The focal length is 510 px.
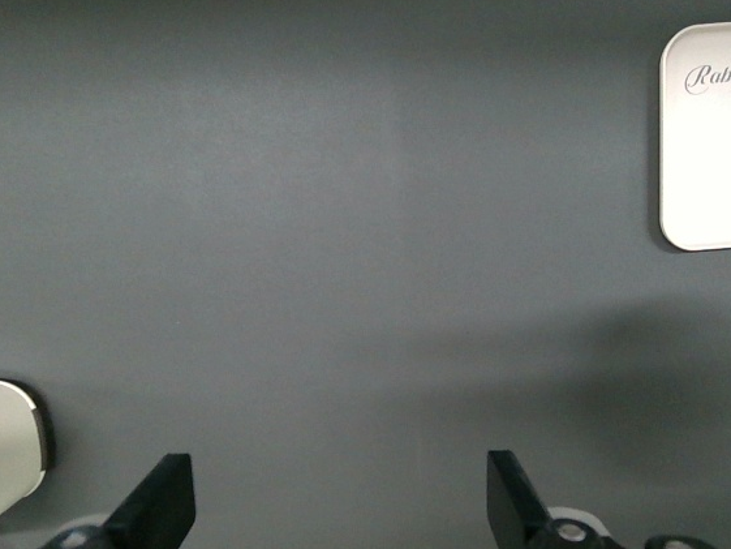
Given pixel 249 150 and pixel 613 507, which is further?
pixel 613 507

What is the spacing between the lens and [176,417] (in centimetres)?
54.4

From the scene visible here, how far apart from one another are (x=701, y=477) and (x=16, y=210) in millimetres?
792

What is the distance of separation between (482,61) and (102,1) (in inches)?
14.80

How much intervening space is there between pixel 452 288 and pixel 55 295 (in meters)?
0.42

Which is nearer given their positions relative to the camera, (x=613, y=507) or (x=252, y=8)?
(x=252, y=8)

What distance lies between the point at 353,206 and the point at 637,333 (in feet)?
1.09

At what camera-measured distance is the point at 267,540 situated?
55.8 centimetres

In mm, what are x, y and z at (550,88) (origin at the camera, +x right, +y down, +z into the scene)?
(185, -186, 507)

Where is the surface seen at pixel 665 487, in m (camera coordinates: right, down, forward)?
(0.337, 0.239, 0.549)

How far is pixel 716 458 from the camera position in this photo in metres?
0.55

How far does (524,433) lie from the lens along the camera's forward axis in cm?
54.4

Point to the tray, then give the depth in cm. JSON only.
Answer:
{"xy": [722, 132], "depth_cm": 50.9}

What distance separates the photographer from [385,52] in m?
0.50

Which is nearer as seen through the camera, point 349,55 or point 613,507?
point 349,55

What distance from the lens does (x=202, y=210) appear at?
1.710 feet

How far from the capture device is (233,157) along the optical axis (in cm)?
51.6

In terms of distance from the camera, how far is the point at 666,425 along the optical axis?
21.33 inches
